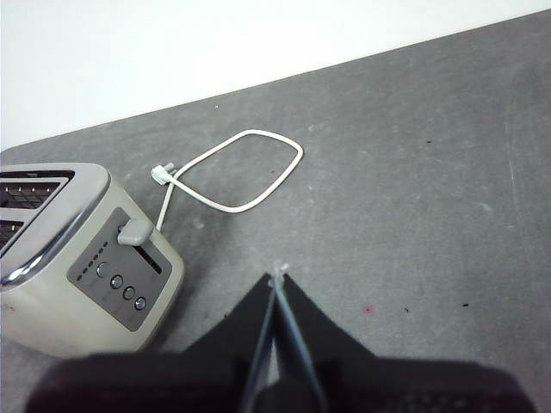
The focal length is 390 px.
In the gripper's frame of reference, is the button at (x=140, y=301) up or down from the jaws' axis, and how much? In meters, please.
0.17 meters down.
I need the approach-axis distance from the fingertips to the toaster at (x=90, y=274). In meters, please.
0.19 meters.
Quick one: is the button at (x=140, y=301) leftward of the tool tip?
Yes.
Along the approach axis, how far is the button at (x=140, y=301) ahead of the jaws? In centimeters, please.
23 centimeters.
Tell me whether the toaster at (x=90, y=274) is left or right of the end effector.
Left.
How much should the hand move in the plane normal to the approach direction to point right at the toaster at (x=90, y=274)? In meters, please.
0.17 meters left / 0.11 meters down.
